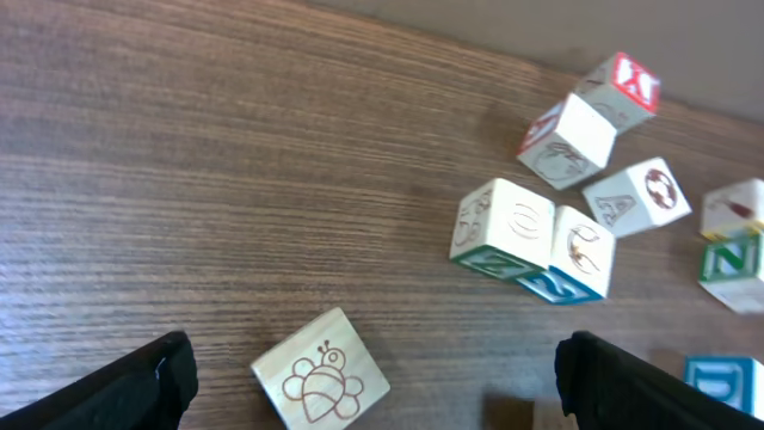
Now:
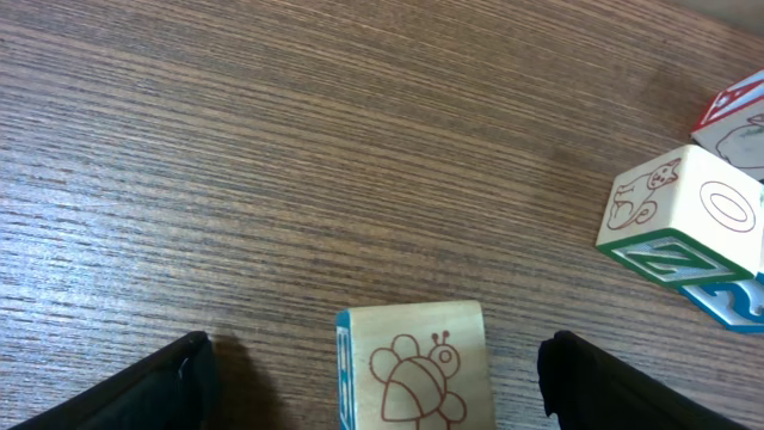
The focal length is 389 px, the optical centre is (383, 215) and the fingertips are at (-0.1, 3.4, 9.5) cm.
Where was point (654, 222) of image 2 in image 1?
[478, 240]
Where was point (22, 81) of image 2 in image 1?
out of view
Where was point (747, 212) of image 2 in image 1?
[539, 222]
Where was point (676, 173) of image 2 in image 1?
[489, 201]
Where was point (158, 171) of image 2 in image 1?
[62, 259]
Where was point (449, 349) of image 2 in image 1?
[334, 351]
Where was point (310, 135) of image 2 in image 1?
[201, 206]
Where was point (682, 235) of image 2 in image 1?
[495, 248]
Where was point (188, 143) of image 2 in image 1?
[89, 230]
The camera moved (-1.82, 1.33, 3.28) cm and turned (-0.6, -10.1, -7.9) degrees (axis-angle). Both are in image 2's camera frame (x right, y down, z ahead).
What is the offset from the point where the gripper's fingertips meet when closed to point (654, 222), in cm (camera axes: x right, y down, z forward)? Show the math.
Match in image 1: (478, 240)
Lens distortion: small
Without the rotation = (478, 240) rotated by (0.6, 10.1, 7.9) degrees = (550, 256)
Disparity in x = 550 - 654 = -104 px
Pixels from centre = 550 - 383 = 167 px
Depth = (focal length * move right - pixels from centre * move ahead) / disparity = (389 * (-1.82) - 167 * 3.28) / (-104) = (-707.98 - 547.76) / (-104) = -1255.74 / (-104) = 12.1 cm
Right of the camera ~ 8.6 cm
Down from the camera ~ 0.2 cm
From the fingertips = (right, down, depth) - fingertips = (8.6, 0.2, 12.1) - (-0.1, 3.4, 9.5) = (8.7, -3.2, 2.6) cm
Is that point where the fingertips would close? no
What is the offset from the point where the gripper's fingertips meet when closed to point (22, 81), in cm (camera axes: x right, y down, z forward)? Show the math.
Match in image 1: out of view, so can't triangulate
Estimated depth ~ 11.5 cm
Right of the camera = (x - centre x) * depth / focal length = (22 - 383) * 11.5 / 389 = -10.7 cm
Down from the camera = (y - centre y) * depth / focal length = (81 - 215) * 11.5 / 389 = -4.0 cm
From the fingertips = (right, down, depth) - fingertips = (-10.7, -4.0, 11.5) - (-0.1, 3.4, 9.5) = (-10.6, -7.4, 2.0) cm
Is that point where the fingertips would close? no
